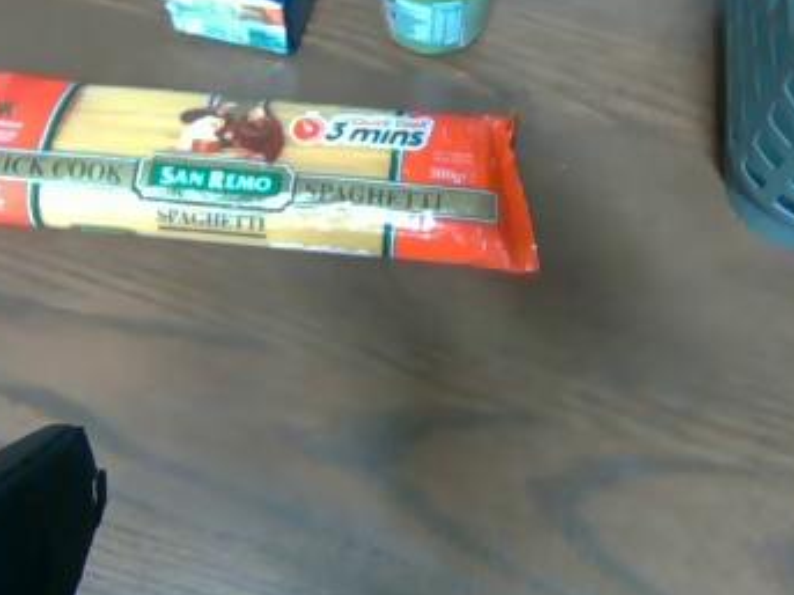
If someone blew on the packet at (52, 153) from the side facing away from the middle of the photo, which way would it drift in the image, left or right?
right
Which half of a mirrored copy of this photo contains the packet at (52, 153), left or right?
right
